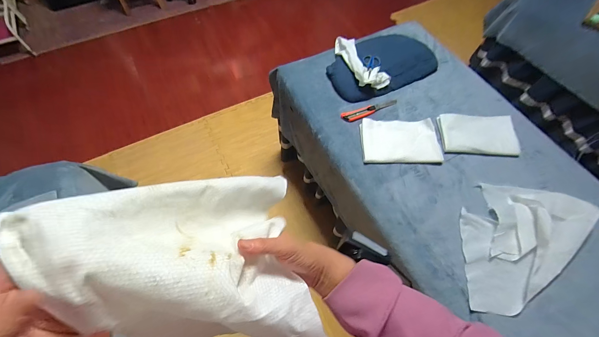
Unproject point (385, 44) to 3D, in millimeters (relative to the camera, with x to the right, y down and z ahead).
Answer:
(317, -457, 978)

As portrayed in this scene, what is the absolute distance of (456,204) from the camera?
0.77m

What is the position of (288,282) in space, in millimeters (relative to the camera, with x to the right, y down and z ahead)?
(-13, 138, 322)

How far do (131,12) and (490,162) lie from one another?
2.32 m

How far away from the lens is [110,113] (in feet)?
5.30

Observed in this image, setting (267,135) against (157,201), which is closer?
(157,201)

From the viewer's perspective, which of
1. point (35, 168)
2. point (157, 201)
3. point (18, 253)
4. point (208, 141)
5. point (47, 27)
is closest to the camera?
point (18, 253)

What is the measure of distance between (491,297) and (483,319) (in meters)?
0.06

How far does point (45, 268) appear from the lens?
0.660 ft

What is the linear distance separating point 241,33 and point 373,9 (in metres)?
0.98

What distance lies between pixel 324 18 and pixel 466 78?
132.1cm

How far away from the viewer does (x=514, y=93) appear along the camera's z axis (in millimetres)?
1329

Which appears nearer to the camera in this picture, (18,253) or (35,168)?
(18,253)

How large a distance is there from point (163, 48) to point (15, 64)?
0.92 meters

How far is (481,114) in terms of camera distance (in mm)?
853

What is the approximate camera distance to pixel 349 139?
2.870ft

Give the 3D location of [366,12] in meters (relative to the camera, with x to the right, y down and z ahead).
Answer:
(0.465, -1.092, 1.855)

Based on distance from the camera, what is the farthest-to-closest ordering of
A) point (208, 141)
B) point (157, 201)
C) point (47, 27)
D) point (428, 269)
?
point (47, 27), point (208, 141), point (428, 269), point (157, 201)

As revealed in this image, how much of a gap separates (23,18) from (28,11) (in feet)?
0.20

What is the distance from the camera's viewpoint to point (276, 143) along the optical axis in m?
1.52

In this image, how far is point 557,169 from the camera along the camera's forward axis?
0.78 meters

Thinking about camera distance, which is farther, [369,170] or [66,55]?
[66,55]

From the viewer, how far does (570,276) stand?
26.71 inches
